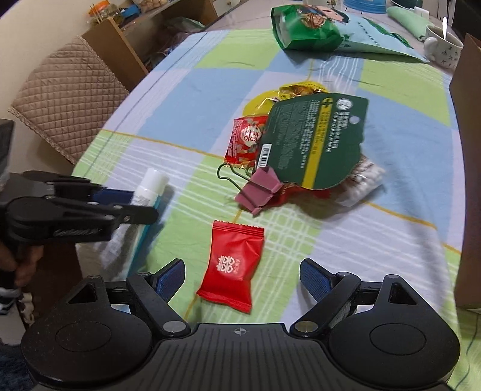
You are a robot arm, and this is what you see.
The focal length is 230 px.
How far away from the viewer does the dark green card packet near column 312, row 141 sit, in cm? 17.2cm
Determine the physical width of the red snack packet near column 245, row 139. Give it in cm. 3.2cm
Depth reading at the red candy packet near column 233, row 265, in cm? 17.9cm
Which one is deeper in the image, the quilted chair or the pink binder clip? The quilted chair
